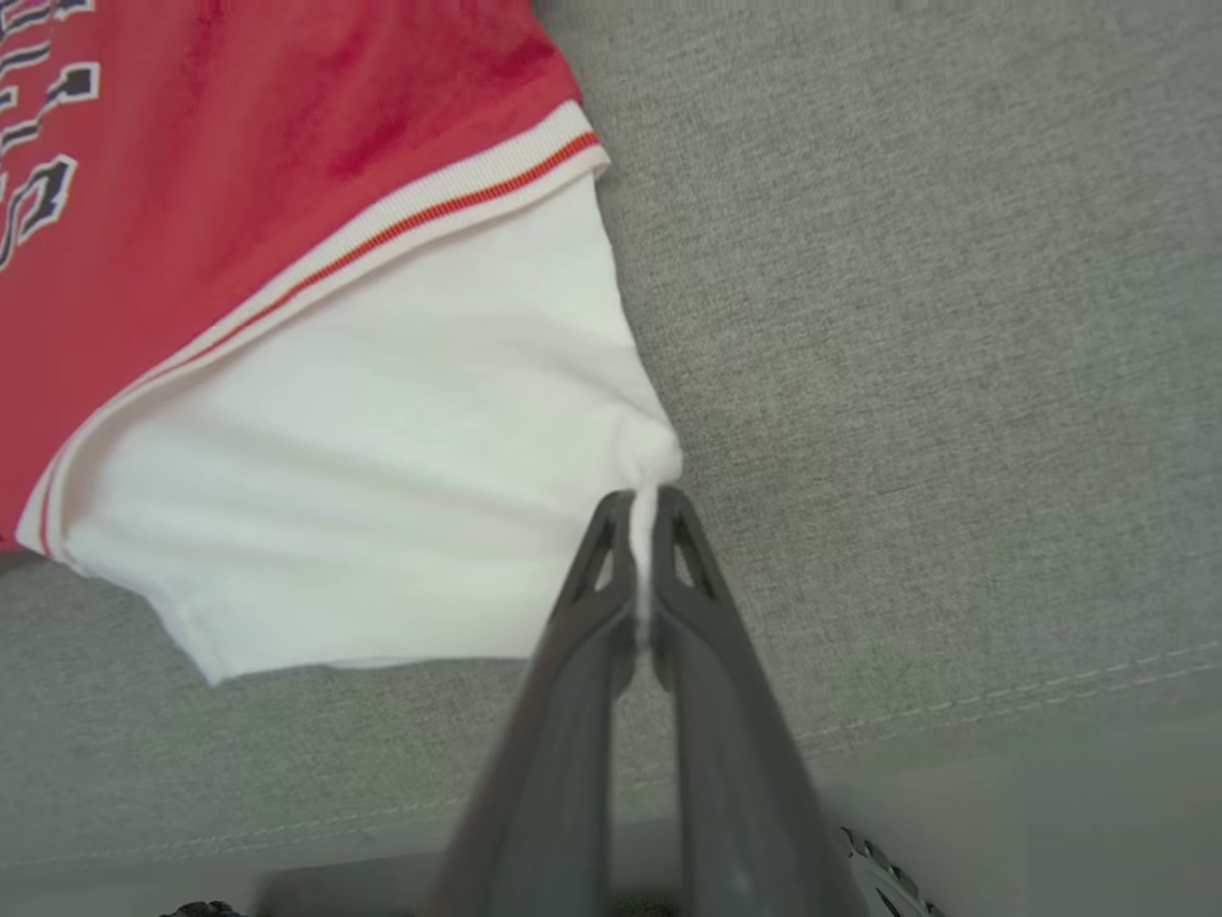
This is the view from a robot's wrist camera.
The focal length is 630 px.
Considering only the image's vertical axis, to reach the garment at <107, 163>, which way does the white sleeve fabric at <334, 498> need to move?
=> up
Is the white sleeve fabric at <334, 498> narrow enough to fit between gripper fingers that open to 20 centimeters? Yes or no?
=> yes
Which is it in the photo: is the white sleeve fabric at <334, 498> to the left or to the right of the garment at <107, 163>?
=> right
